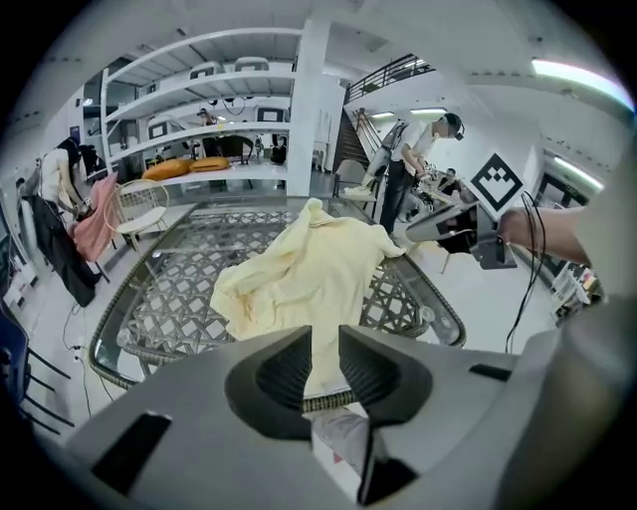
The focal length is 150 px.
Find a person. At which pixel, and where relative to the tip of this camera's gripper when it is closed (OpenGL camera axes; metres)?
(413, 164), offset (0.827, 0.853, -0.997)

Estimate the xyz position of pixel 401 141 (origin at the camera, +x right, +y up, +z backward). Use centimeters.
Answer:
(73.0, 101.0, -107.2)

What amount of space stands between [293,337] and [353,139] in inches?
224.25

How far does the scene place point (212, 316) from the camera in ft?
0.586

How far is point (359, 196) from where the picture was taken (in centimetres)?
152.4

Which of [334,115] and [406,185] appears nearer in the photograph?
[406,185]

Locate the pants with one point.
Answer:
(310, 270)

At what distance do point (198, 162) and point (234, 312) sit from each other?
162.5cm

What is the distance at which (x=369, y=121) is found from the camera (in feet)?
13.404

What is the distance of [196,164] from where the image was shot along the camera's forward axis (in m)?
1.030

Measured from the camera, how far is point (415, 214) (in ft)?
7.756

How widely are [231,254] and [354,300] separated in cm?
25.8

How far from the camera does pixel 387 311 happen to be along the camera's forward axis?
229 millimetres

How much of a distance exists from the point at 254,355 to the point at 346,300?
0.514 ft

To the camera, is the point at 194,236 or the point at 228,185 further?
the point at 228,185

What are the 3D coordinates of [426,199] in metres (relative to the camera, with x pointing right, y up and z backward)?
(2.014, 1.029, -2.423)

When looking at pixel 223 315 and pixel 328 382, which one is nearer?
pixel 328 382

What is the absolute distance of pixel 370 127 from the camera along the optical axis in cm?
399.7

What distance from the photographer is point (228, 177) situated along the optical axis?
109.1 centimetres
